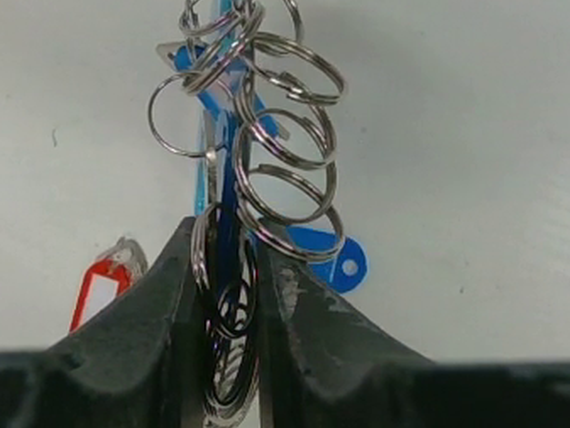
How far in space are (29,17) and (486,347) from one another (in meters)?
0.269

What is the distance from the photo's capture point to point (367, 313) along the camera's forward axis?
251 millimetres

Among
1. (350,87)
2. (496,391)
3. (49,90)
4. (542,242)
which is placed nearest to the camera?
(496,391)

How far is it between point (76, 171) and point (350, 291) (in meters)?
0.141

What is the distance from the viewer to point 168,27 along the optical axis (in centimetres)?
30.2

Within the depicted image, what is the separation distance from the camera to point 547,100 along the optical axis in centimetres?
24.3

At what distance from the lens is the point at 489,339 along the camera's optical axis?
236 millimetres

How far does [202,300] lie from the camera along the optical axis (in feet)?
0.347

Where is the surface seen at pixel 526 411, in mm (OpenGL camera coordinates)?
(12, -9, -34)

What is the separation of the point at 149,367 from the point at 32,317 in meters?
0.248

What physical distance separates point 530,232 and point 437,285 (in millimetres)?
37

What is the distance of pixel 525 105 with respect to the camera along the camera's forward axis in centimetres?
24.5

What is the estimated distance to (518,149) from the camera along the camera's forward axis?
243 mm

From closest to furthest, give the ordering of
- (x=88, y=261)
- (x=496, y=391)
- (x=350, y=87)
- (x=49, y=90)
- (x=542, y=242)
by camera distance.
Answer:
1. (x=496, y=391)
2. (x=542, y=242)
3. (x=350, y=87)
4. (x=88, y=261)
5. (x=49, y=90)

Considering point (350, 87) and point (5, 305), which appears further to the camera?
point (5, 305)

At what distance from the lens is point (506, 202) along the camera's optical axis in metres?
0.241

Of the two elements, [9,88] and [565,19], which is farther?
[9,88]

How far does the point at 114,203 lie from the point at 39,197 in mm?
42

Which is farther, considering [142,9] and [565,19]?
[142,9]

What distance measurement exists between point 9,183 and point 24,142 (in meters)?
0.021

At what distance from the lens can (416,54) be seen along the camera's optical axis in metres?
0.261

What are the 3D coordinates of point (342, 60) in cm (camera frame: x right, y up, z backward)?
(2.4, 6.4, -27.1)

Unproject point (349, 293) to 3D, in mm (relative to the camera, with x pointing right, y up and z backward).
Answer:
(24, -29, -254)
